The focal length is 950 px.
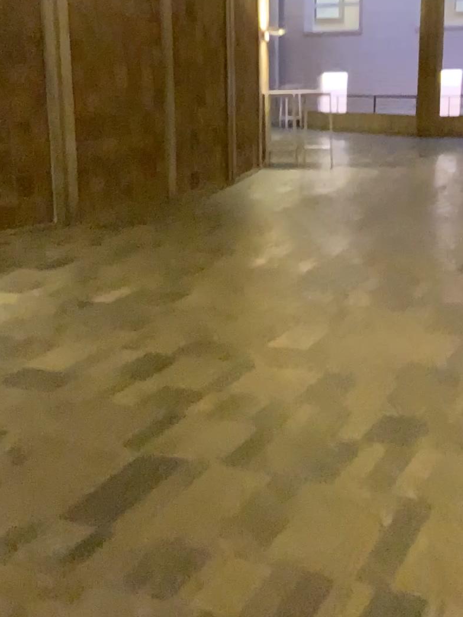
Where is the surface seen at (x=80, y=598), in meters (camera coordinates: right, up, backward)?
(-0.43, -0.83, -2.71)

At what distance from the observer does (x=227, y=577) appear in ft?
9.21

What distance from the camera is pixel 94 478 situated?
3.49 metres

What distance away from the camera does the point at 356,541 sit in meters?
3.00

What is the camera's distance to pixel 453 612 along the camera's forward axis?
8.52 ft

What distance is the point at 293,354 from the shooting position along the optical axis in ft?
16.2

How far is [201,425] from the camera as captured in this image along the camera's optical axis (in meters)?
4.00

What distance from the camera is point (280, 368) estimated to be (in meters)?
4.72

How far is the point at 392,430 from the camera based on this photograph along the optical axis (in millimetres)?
3914

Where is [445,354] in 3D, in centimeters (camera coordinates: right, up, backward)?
(110, -24, -487)

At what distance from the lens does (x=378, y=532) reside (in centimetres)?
305
